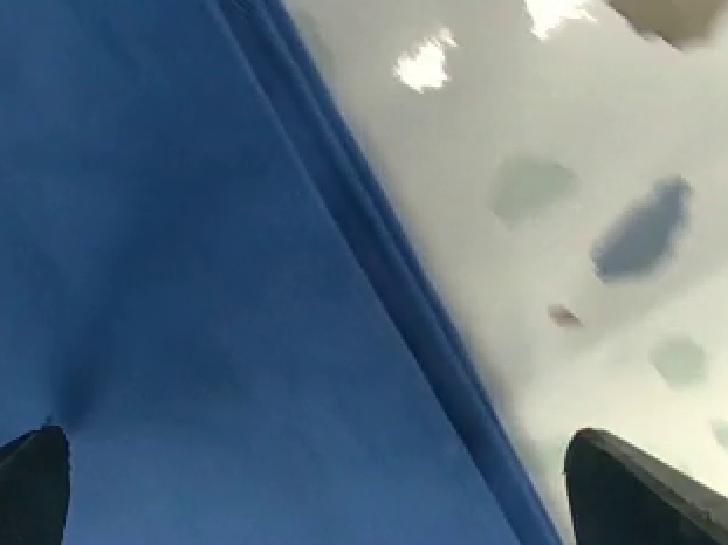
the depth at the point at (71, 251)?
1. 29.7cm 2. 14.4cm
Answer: 2. 14.4cm
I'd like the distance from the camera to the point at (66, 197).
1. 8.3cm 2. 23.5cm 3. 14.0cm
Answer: 3. 14.0cm
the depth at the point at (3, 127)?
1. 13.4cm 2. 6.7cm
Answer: 1. 13.4cm
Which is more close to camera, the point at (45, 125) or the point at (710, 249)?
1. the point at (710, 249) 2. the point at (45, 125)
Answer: 2. the point at (45, 125)
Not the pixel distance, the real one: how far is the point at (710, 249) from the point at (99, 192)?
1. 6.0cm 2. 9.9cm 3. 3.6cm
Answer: 2. 9.9cm
